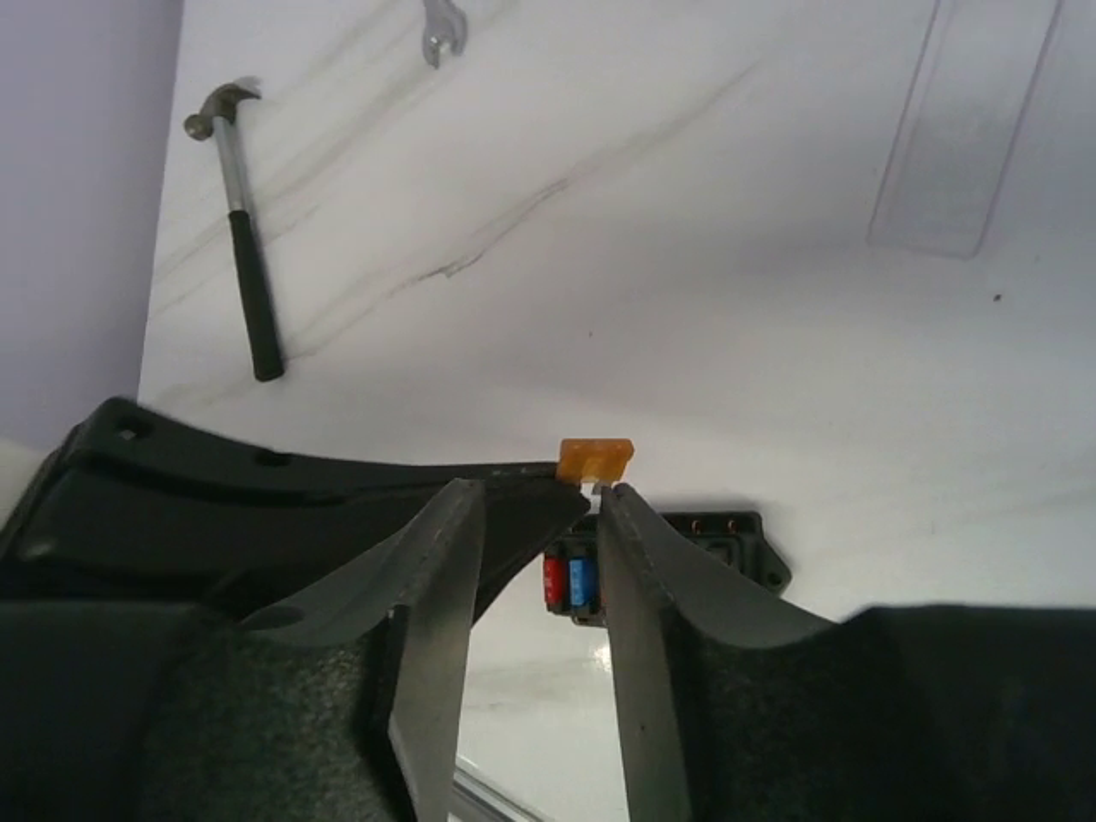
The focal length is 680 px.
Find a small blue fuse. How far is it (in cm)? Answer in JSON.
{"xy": [584, 572], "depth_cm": 28.7}
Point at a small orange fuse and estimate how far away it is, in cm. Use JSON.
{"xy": [588, 461], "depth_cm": 18.0}
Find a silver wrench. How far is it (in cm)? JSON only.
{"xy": [442, 35], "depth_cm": 39.4}
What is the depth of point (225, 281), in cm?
53.8
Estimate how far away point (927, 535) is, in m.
0.243
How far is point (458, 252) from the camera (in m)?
0.384
